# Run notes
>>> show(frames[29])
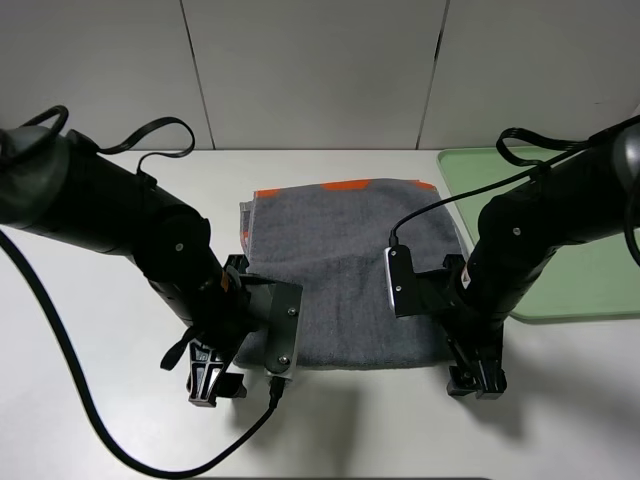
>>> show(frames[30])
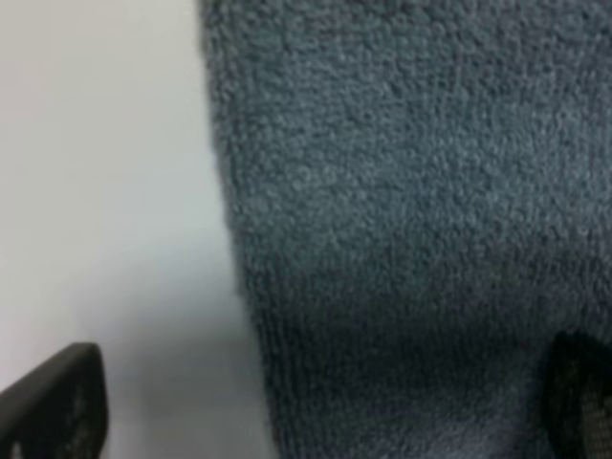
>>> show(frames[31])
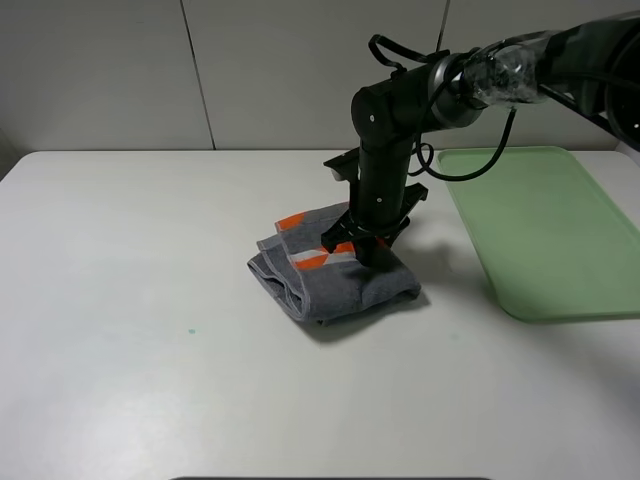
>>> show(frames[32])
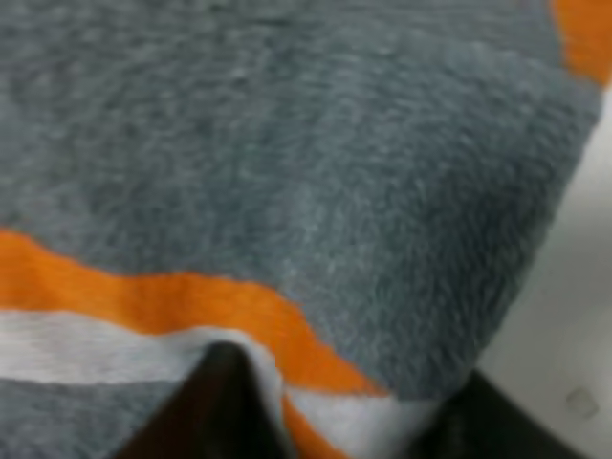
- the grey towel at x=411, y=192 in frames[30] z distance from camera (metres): 0.108
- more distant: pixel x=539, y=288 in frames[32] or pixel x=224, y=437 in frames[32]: pixel x=539, y=288 in frames[32]
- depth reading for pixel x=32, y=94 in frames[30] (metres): 0.098
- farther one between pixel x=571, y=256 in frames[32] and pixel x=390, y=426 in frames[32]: pixel x=571, y=256 in frames[32]
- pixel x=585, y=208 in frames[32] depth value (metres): 0.114
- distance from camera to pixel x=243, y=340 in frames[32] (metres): 0.103
